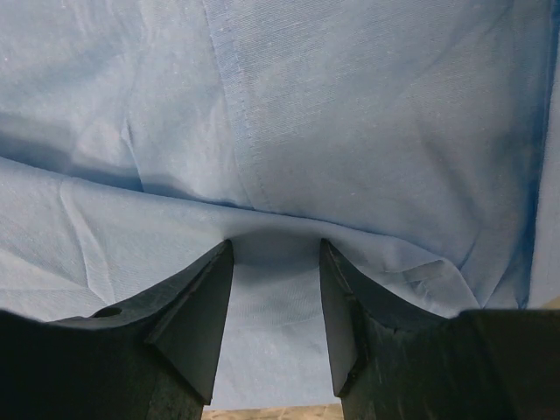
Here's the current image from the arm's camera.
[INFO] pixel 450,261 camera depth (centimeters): 14.1
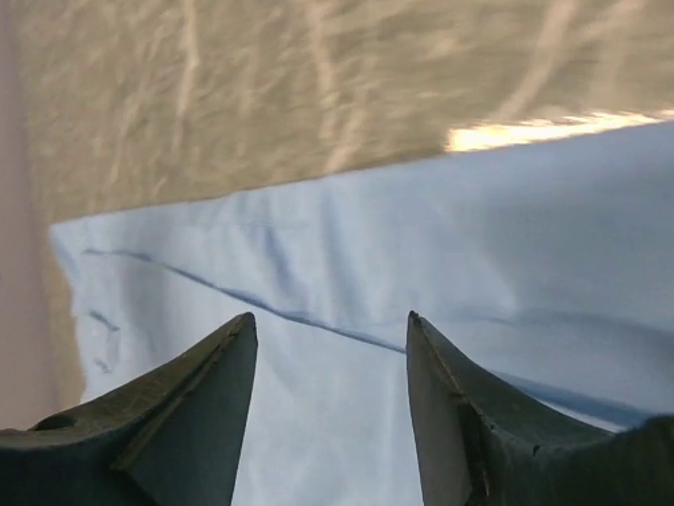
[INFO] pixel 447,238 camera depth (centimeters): 17.8
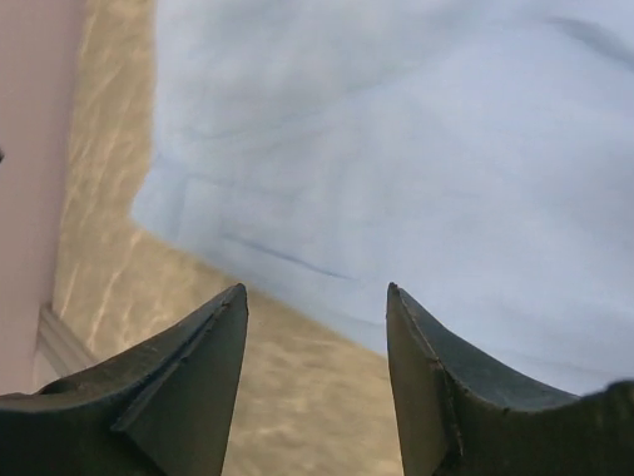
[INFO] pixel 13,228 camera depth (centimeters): 62.4
